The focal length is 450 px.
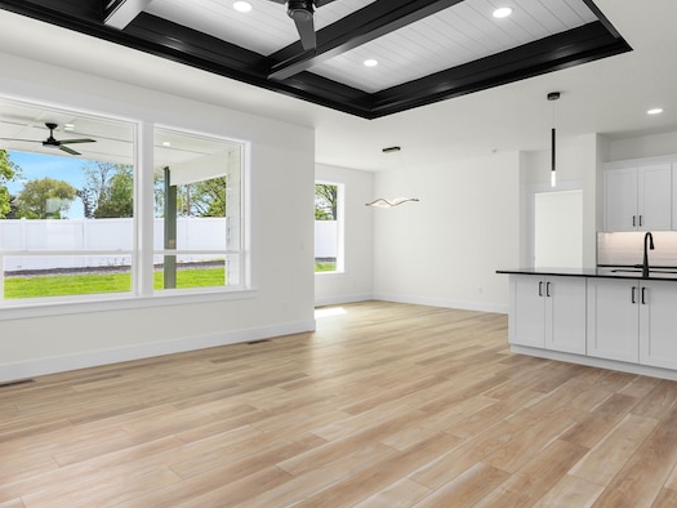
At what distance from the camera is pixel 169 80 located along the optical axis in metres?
4.52

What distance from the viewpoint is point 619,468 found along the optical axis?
243cm

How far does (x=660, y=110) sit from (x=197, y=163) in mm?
5635

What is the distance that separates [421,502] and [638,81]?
4591 millimetres

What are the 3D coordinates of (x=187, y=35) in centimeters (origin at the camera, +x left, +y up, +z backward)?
(131, 190, -391)

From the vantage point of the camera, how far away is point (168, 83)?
459 cm

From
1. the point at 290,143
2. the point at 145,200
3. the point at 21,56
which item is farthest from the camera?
the point at 290,143

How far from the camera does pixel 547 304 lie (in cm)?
478

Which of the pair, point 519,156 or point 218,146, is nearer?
point 218,146

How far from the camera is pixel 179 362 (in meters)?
4.58

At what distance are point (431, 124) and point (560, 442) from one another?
4.48 meters

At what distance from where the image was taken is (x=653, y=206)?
252 inches

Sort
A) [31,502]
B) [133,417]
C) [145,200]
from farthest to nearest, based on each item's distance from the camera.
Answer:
1. [145,200]
2. [133,417]
3. [31,502]

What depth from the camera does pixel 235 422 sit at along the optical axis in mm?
3043

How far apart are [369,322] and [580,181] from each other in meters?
4.12

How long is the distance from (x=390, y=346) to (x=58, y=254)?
363 cm

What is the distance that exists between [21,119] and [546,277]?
5.37 metres

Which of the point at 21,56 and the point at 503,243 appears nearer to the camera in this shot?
the point at 21,56

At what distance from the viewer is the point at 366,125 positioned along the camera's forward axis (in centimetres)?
622

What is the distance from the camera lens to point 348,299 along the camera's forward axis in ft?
31.5

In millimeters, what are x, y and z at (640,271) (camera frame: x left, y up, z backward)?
(-3600, -208, -5422)

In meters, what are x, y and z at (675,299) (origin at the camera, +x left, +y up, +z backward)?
(-2.94, -0.40, -3.97)

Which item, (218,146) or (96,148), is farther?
(218,146)
